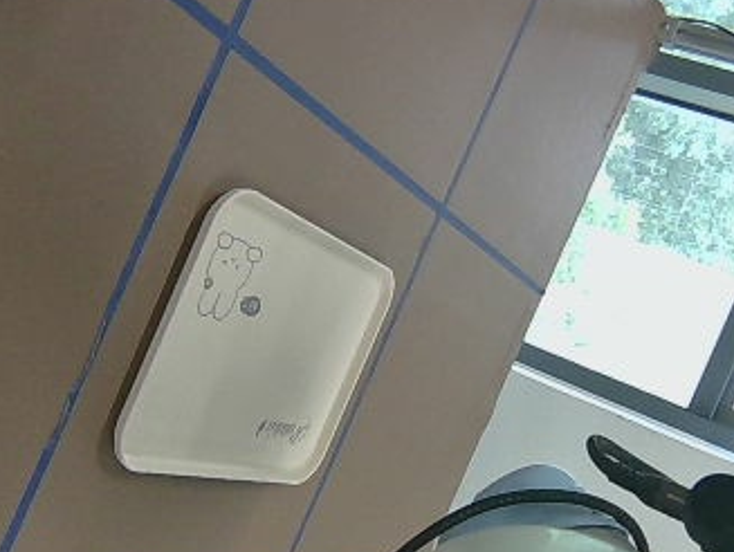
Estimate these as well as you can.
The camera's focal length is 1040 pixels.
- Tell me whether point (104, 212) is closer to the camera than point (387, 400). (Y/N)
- Y
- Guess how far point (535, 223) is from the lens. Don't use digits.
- one thousand two hundred seventy-four millimetres
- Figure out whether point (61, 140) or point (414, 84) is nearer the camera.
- point (61, 140)
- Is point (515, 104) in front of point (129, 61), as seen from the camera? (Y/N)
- N
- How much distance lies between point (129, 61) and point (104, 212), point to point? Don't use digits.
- ninety-three millimetres
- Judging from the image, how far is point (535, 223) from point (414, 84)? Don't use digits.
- four hundred three millimetres
